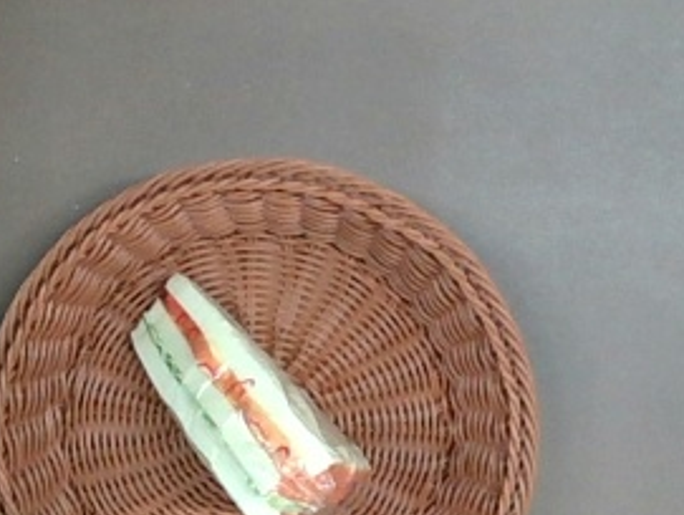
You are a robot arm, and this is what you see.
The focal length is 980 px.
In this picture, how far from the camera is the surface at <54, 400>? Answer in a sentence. It's about 527 millimeters away.
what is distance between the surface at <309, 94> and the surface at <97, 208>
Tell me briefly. Best guess: 138 millimeters.
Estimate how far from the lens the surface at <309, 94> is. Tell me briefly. 557 millimeters.
